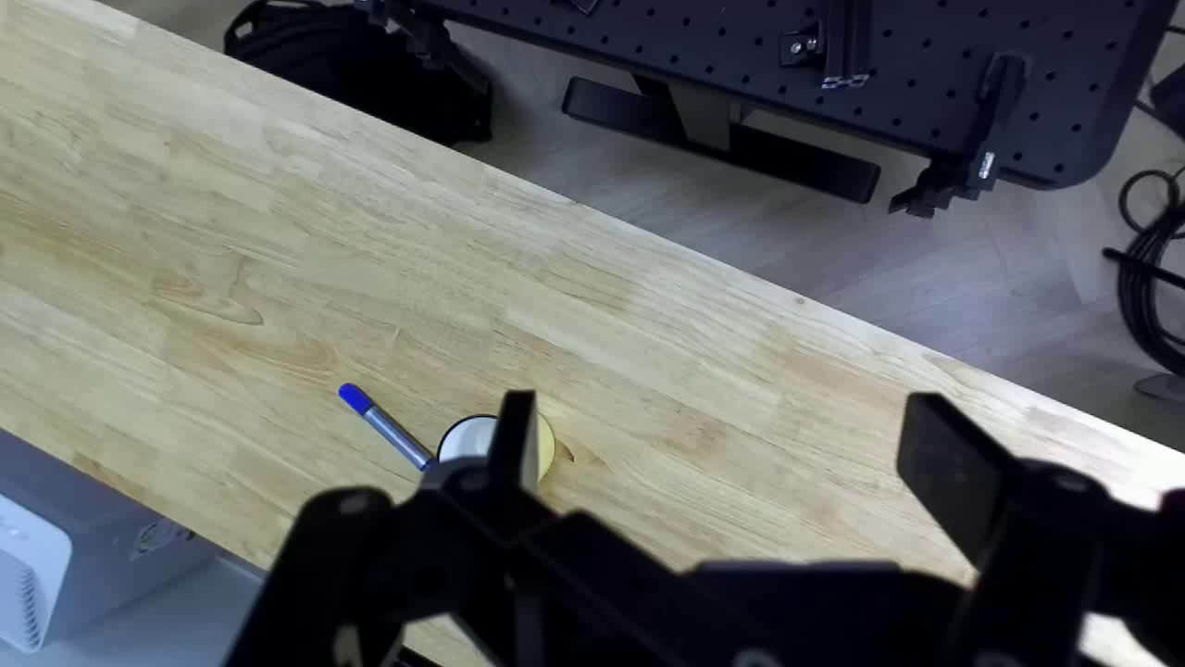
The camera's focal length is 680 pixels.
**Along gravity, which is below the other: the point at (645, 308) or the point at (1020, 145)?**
The point at (645, 308).

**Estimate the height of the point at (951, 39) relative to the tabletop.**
7.7 cm.

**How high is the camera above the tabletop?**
65.6 cm.

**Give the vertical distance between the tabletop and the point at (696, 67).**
8.1 cm.

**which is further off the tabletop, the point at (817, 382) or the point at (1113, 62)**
The point at (1113, 62).

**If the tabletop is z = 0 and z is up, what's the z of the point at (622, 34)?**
8.1 cm.

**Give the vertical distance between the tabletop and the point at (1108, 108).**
7.9 cm.

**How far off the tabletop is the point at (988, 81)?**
8.4 cm.

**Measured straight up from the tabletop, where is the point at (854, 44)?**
9.7 cm.

